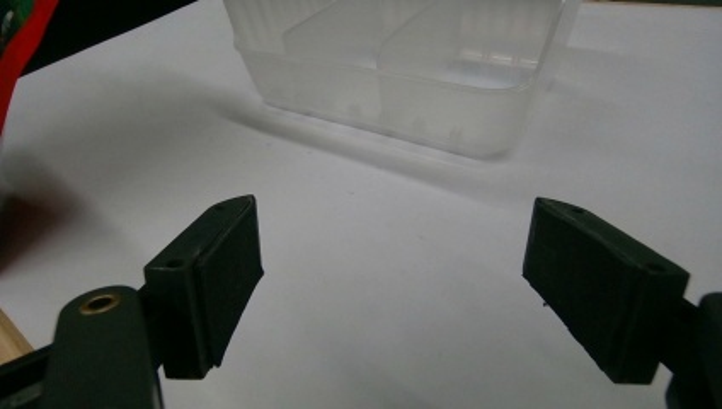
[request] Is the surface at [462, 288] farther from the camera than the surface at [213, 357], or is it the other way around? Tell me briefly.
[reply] Farther: the surface at [462, 288]
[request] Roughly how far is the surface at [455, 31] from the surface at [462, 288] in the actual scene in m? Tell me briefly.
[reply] ~0.225 metres
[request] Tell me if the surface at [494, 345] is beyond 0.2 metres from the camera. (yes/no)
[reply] no
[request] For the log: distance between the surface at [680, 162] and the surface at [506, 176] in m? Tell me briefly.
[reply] Estimated: 0.095 metres.
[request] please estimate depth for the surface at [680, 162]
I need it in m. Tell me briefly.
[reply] Looks like 0.207 metres.
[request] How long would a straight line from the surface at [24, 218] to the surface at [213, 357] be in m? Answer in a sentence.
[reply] I'd say 0.267 metres.
